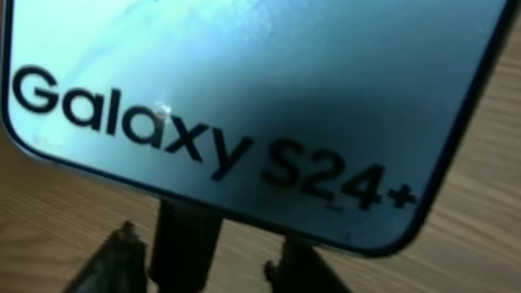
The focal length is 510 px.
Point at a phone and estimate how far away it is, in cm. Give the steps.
Location: (258, 17)
Opposite edges: (3, 24), (510, 24)
Apparent size = 510 - 3 = 507 px
Real size ~ 7.3 cm
Distance from the camera = focal length * real size / apparent size = 510 * 7.3 / 507 = 7.3 cm
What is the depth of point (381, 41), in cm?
7.0
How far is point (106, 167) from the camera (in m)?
0.08
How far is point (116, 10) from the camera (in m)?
0.07
